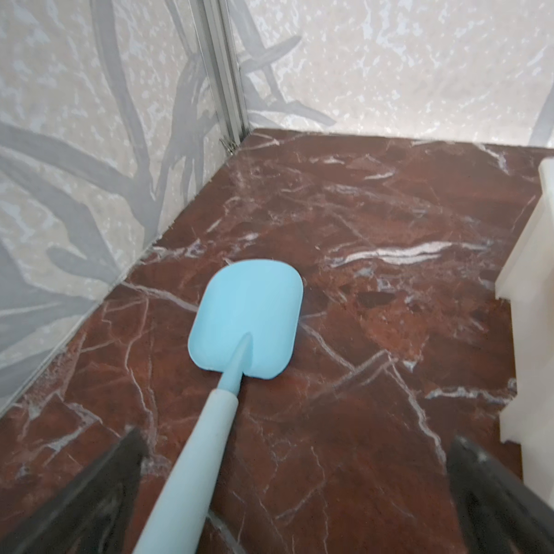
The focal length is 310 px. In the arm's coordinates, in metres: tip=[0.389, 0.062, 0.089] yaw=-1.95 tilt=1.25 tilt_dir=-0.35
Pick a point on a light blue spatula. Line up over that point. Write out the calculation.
Light blue spatula: at (244, 325)
Spot straight below the gripper: (305, 511)
Offset right in the image: about -0.036 m
Offset up in the image: about 0.093 m
Image right, in the arm's axes = (cos(yaw), sin(yaw)) = (cos(-1.95), sin(-1.95)) = (-0.370, -0.929)
Image up, in the arm's axes = (-sin(yaw), cos(yaw)) = (0.929, -0.370)
Move = offset right * image right + offset up * image up = -0.036 * (-0.370, -0.929) + 0.093 * (0.929, -0.370) = (0.100, -0.001) m
New position = tip + move = (0.389, 0.062) + (0.100, -0.001) = (0.489, 0.061) m
Length of the move = sqrt(0.100^2 + (-0.001)^2) = 0.100 m
Already lined up (within 0.02 m)? 0.100 >= 0.02, so no
